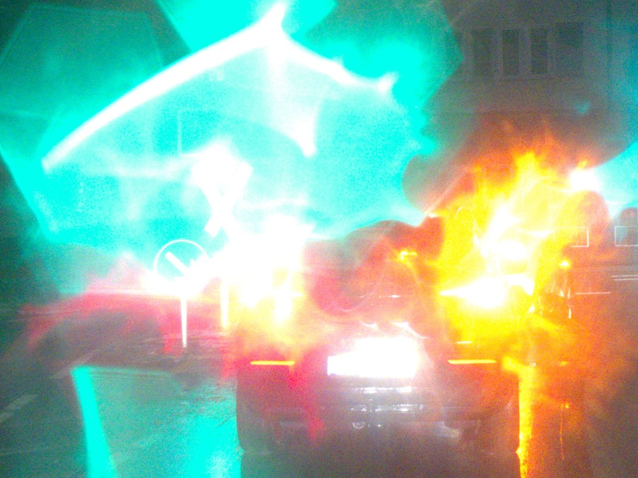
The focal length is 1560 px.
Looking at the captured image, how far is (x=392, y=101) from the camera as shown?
41530 mm

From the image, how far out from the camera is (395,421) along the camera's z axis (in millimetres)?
9106

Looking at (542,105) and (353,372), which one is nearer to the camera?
(353,372)

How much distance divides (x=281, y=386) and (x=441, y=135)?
32.4 m

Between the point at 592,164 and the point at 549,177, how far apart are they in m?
7.77

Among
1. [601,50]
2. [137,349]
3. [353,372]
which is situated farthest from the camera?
[601,50]

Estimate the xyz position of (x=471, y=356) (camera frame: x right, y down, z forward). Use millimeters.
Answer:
(895, 685, 9112)

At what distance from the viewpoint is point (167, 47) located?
42584 millimetres

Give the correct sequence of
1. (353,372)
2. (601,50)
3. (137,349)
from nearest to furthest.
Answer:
(353,372)
(137,349)
(601,50)

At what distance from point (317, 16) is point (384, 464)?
3353cm

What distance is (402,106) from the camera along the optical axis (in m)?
41.3

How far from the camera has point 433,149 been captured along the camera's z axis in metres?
41.3

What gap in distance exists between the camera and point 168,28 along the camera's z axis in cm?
4262

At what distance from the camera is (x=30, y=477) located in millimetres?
8999

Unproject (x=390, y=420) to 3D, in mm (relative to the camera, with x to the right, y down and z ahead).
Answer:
(415, 1049, 9042)

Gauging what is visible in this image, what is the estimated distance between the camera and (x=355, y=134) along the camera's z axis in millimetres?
41885

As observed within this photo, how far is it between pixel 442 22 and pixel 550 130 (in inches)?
159

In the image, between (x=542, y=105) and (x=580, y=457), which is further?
(x=542, y=105)

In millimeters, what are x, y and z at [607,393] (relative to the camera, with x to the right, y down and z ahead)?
(2298, 1223, 12330)

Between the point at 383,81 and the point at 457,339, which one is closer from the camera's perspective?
the point at 457,339

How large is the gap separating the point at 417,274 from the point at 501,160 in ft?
106

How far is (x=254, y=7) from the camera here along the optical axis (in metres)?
42.2

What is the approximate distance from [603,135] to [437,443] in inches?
1261
